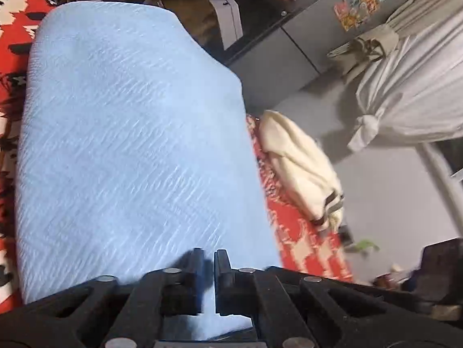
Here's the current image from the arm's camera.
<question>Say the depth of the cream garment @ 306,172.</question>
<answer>roughly 22.4 in</answer>
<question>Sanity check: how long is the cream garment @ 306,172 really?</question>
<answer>roughly 11.2 in</answer>
